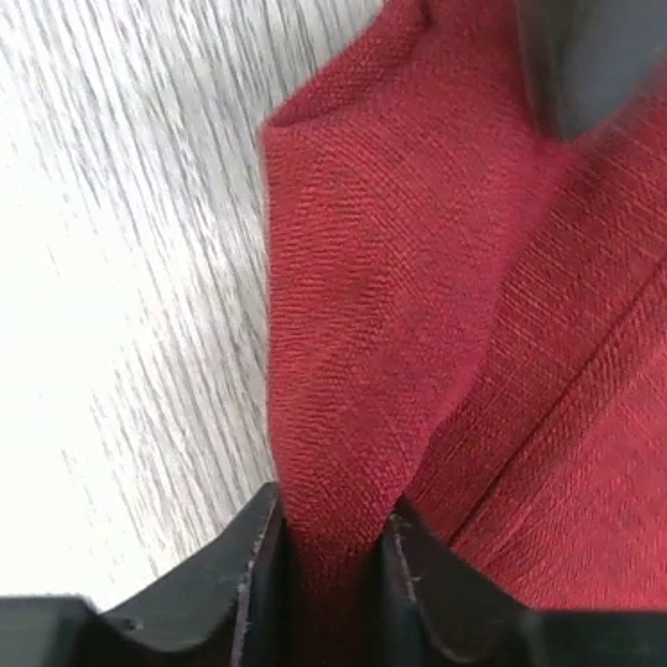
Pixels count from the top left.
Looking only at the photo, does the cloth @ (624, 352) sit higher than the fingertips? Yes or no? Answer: Yes.
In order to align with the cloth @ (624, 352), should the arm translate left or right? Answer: right
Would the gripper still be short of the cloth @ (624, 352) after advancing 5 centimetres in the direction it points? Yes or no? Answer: No.
